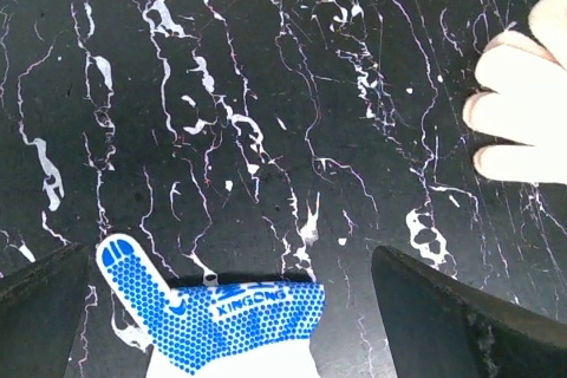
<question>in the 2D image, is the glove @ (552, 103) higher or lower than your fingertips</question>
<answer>higher</answer>
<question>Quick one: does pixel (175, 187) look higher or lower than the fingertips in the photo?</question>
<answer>higher</answer>
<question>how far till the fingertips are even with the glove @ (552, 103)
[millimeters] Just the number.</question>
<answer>173</answer>
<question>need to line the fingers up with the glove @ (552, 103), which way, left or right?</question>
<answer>right</answer>
